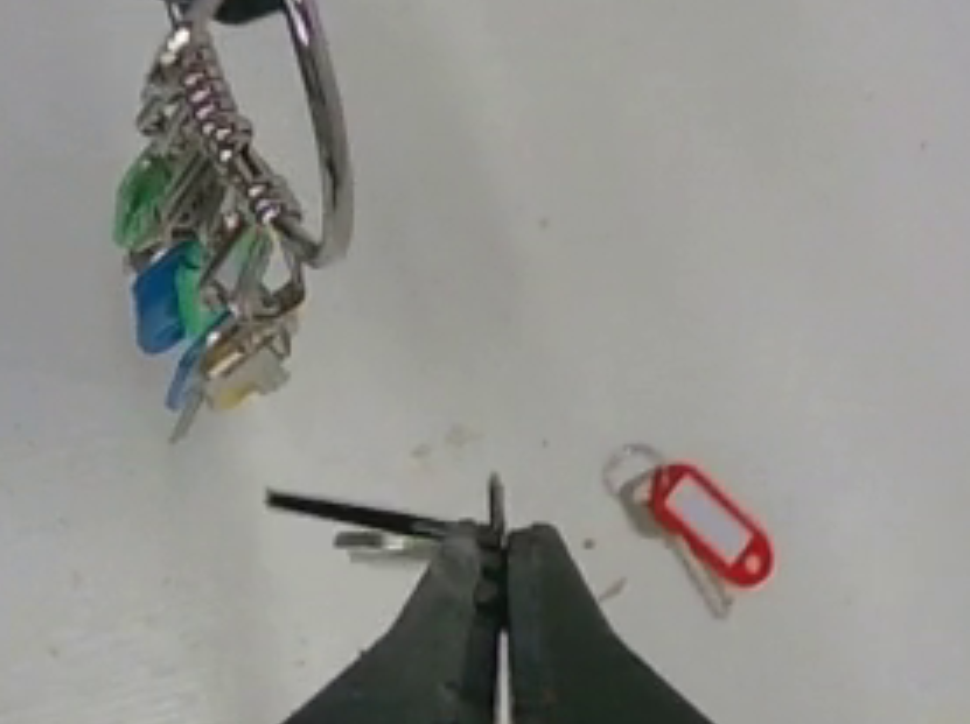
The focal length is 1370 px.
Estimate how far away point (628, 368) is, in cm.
45.4
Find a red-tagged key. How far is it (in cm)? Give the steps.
Pixel: (691, 501)
Opposite edges: (655, 471), (764, 580)
Size in pixels = sqrt((764 - 655)**2 + (580 - 471)**2) = 154 px
Actual size ~ 5.0 cm
Distance from the camera = focal length * actual size / size in pixels = 1370 * 5.0 / 154 = 44.5 cm
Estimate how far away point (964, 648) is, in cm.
45.3
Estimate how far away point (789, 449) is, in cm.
46.0
